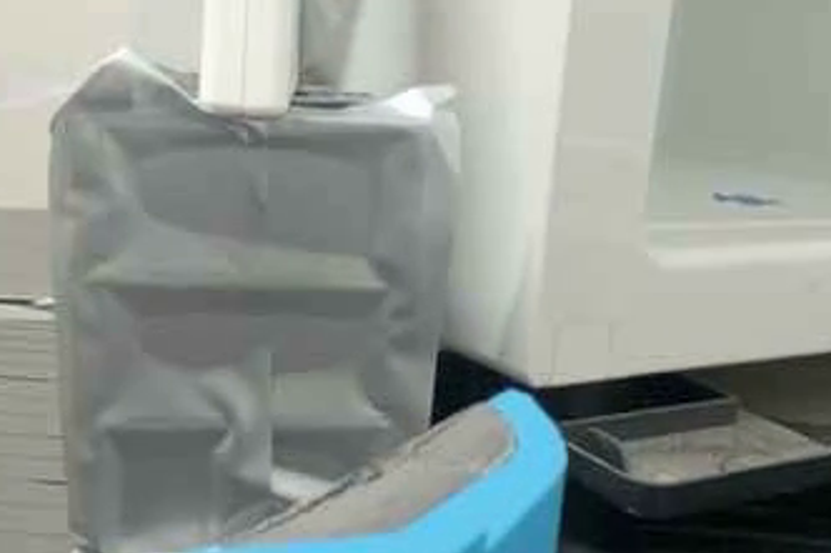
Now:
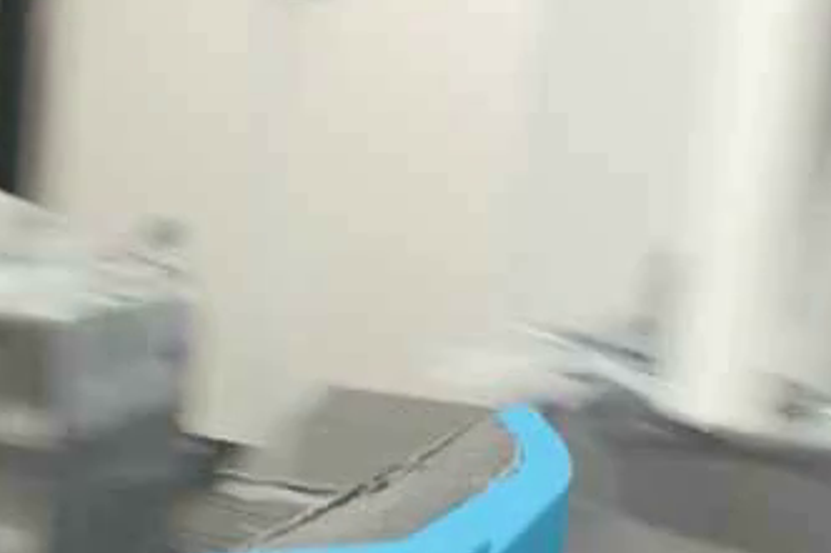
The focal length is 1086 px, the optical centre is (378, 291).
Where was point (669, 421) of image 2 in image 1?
[196, 111]
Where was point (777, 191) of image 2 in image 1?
out of view
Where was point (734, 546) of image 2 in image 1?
[278, 241]
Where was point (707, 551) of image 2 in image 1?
[250, 250]
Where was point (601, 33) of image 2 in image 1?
out of view
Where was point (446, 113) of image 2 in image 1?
out of view
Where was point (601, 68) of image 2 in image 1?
out of view
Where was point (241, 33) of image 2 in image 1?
out of view
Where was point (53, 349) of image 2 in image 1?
out of view
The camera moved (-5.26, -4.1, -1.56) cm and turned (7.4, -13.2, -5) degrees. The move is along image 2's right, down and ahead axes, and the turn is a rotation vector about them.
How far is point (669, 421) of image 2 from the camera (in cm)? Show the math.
In image 1: (196, 111)
Lens distortion: small
With the camera's turn undone = (196, 111) rotated by (-7.4, 13.2, 5) degrees = (459, 250)
Disparity in x = 459 - 669 = -210 px
Pixels from centre = 459 - 378 = 81 px
Depth = (focal length * move right - pixels from centre * move ahead) / disparity = (1086 * (-5.26) - 81 * (-1.56)) / (-210) = (-5712.36 - (-126.36)) / (-210) = -5586 / (-210) = 26.6 cm
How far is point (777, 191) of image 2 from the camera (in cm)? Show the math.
In image 1: out of view, so can't triangulate
Depth by eye ~ 26.9 cm
